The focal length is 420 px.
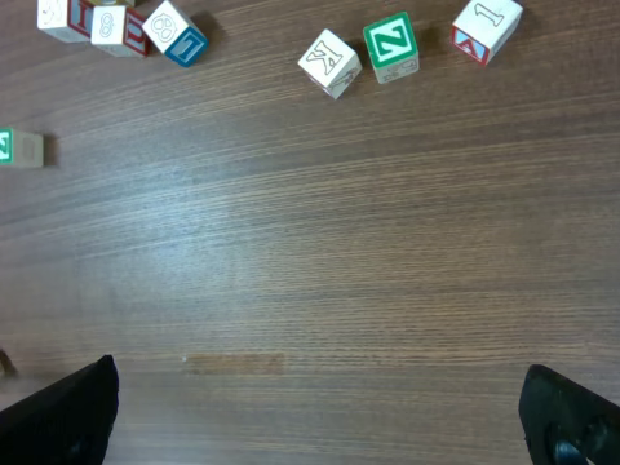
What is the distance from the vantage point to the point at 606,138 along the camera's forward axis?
0.262 meters

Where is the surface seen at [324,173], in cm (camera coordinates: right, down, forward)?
(1.1, -4.4, 31.2)

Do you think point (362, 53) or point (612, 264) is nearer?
point (612, 264)

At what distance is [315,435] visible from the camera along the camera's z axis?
31.7cm

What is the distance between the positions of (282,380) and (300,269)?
0.088 m

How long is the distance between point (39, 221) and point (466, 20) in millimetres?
389

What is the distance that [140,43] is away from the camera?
340 millimetres

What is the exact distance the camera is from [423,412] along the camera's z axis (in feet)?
0.969

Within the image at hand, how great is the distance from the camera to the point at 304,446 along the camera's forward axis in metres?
0.320

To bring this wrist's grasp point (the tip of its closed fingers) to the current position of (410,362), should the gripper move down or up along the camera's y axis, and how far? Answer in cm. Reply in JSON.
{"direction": "down", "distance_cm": 5.8}

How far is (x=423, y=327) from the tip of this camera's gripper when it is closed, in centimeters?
21.7

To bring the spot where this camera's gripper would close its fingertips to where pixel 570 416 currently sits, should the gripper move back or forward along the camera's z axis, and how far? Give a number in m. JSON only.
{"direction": "back", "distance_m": 0.019}

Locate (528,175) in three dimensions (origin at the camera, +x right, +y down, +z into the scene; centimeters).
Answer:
(14.6, -3.8, 27.4)

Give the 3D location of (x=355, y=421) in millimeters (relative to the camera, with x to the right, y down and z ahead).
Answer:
(34, 140, 309)

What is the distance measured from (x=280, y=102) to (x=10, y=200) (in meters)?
0.278

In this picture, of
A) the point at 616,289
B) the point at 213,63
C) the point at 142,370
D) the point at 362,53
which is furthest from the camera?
the point at 142,370

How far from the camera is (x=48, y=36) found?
0.381 metres

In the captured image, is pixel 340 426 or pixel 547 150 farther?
pixel 340 426

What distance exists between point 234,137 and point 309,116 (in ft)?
0.206

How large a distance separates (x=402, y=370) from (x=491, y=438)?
0.074 m

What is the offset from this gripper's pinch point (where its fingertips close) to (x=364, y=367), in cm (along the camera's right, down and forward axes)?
(3.9, 6.4, 21.1)

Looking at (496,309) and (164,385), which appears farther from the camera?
(164,385)

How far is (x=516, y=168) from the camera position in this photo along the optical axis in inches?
10.88

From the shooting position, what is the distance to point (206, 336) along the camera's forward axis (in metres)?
0.341

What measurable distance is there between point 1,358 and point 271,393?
0.274 metres

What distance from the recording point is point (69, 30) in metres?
0.346

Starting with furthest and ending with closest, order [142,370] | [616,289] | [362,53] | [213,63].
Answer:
[142,370] > [213,63] > [362,53] > [616,289]
